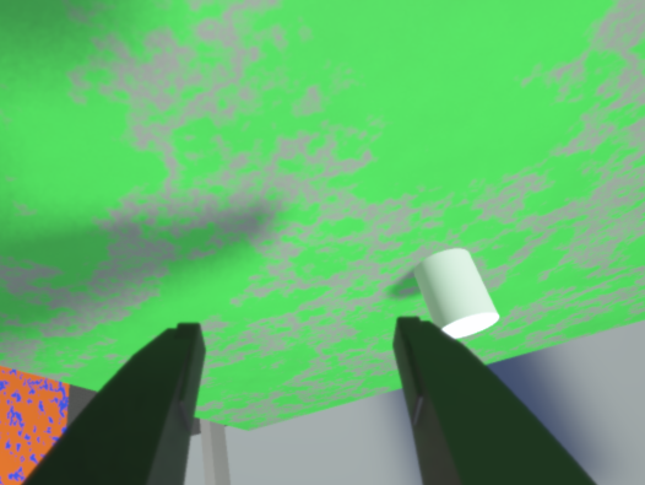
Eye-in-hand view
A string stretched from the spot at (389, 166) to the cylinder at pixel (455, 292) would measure 88 mm.
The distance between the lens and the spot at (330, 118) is 139 mm.
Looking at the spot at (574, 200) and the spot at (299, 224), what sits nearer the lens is the spot at (299, 224).
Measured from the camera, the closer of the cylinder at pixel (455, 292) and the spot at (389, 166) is the spot at (389, 166).
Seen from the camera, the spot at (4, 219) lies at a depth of 141 mm.
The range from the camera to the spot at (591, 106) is 164 mm.
